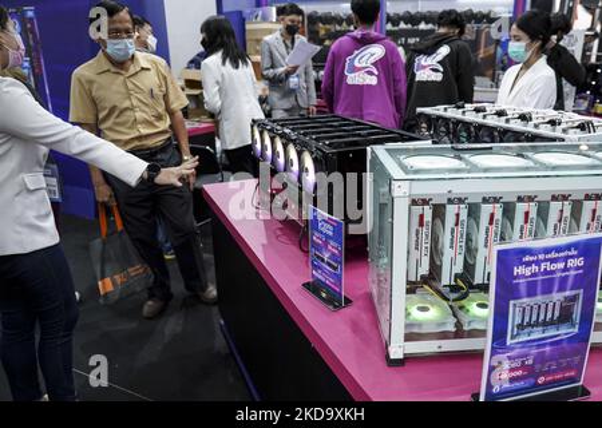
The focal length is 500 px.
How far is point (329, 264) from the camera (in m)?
1.334
